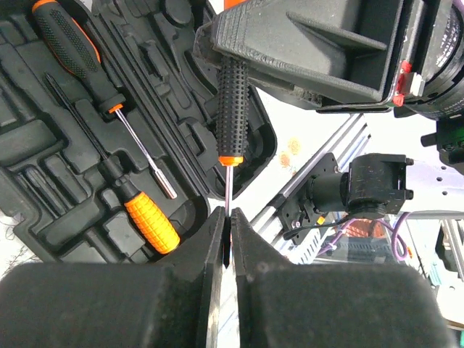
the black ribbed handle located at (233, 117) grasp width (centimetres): 1.3
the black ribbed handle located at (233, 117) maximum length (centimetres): 4.0
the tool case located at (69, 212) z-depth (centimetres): 23.3
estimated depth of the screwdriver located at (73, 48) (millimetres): 229
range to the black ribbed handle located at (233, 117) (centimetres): 11.9
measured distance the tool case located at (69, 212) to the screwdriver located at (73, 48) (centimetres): 13.5
